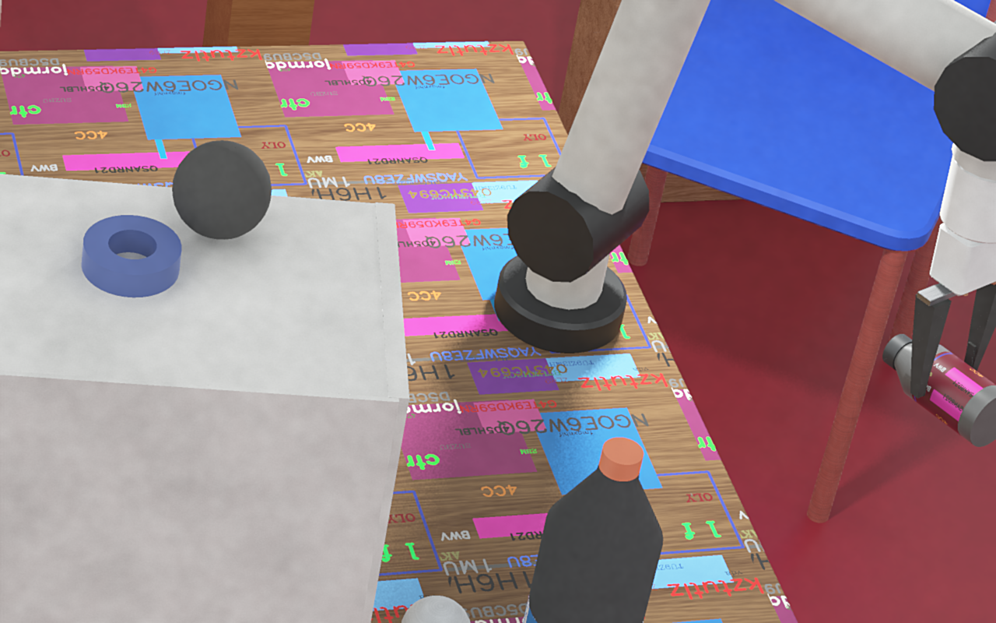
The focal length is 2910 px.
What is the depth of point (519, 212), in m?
2.61
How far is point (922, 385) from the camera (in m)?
2.47
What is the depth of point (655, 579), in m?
2.45
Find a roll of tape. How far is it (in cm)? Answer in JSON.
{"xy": [127, 270], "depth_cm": 189.4}
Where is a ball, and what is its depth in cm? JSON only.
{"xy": [222, 189], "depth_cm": 192.1}
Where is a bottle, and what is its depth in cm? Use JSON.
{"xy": [598, 547], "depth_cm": 209.6}
